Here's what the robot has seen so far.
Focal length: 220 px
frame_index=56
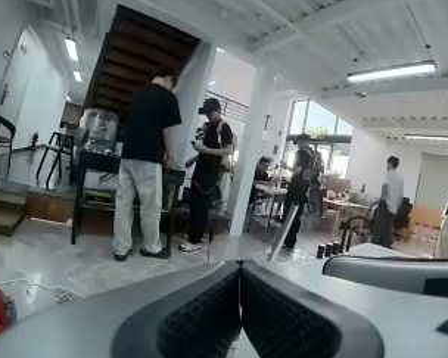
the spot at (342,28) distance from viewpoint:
2.1 metres.
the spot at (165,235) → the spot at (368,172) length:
4.7 metres.
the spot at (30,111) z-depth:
3.7 metres.
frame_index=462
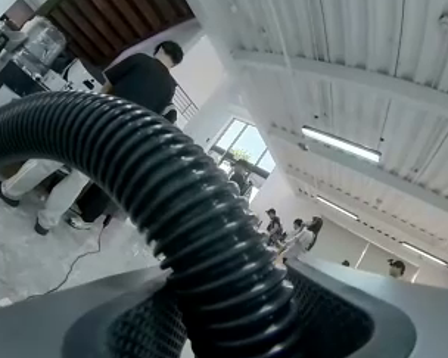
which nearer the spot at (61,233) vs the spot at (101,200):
The spot at (61,233).
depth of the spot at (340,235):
5.7 metres.
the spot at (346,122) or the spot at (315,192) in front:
The spot at (346,122).
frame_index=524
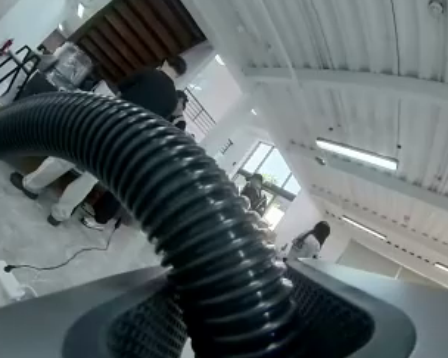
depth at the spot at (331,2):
1.5 metres.
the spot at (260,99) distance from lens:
3.4 metres.
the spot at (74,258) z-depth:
1.5 metres.
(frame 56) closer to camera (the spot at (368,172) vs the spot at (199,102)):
The spot at (199,102).
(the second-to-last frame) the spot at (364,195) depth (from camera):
4.5 metres.
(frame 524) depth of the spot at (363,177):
3.3 metres.
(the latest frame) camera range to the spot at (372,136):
2.6 metres.
